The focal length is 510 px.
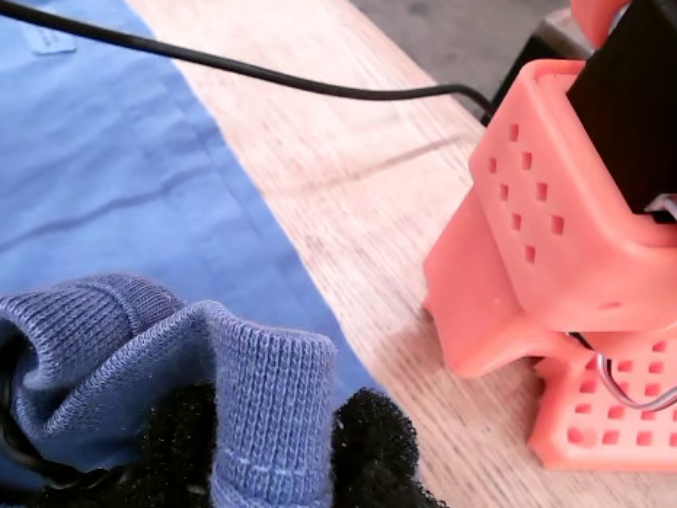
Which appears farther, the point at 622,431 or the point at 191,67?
the point at 191,67

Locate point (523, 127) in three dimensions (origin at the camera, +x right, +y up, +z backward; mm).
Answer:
(38, 26, -107)

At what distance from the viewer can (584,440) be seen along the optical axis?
16.8 centimetres

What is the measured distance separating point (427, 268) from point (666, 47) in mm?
96

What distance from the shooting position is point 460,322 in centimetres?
14.8

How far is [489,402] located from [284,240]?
0.313ft

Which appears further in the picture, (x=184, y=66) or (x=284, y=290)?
(x=184, y=66)

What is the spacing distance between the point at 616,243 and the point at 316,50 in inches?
8.80

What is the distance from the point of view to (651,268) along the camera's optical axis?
3.59 inches

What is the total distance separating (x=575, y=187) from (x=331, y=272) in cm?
11.7

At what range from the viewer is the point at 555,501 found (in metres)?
0.171

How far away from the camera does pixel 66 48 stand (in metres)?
0.246

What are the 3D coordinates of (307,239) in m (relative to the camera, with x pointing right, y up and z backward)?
(-0.013, 0.006, -0.208)

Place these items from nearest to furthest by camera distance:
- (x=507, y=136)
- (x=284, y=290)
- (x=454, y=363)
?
(x=507, y=136) → (x=454, y=363) → (x=284, y=290)

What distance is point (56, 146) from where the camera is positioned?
21.2cm

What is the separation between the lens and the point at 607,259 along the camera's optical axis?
0.091 m

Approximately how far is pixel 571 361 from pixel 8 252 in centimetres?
20.3

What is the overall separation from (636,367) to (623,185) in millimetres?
117

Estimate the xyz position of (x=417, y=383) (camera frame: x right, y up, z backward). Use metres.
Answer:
(0.027, -0.045, -0.183)

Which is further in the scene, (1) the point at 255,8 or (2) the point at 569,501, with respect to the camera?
(1) the point at 255,8

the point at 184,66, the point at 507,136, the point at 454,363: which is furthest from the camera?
the point at 184,66

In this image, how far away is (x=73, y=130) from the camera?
218 millimetres

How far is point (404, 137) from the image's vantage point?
24.9 cm
